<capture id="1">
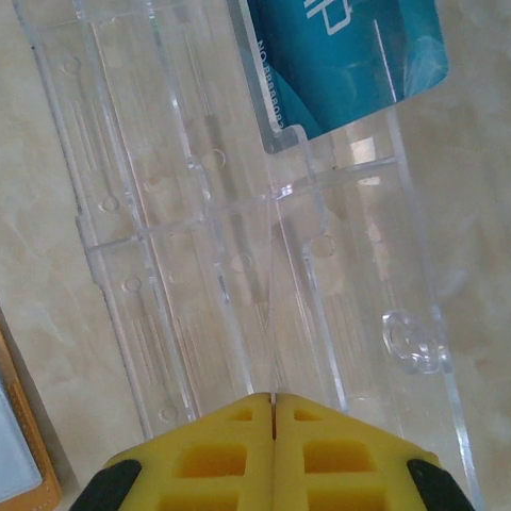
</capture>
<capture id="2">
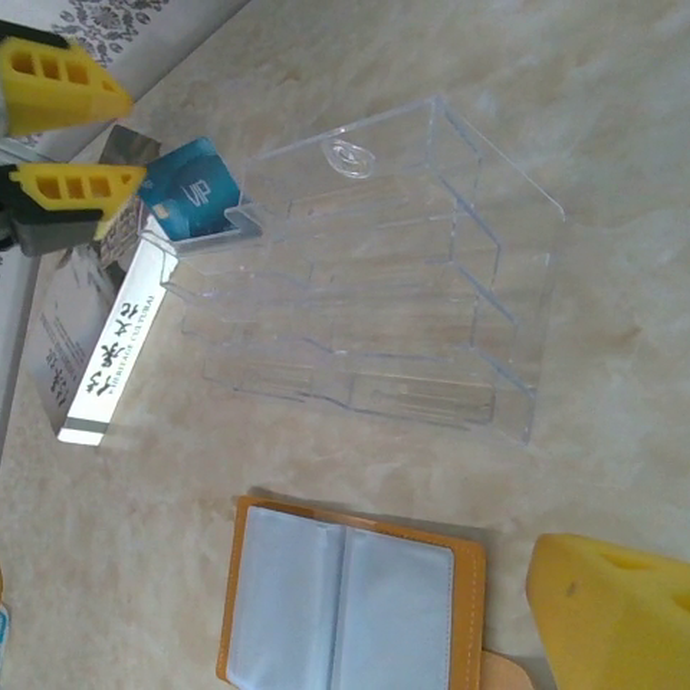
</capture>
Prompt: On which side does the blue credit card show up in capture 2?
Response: left

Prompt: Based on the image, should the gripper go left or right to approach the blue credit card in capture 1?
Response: right

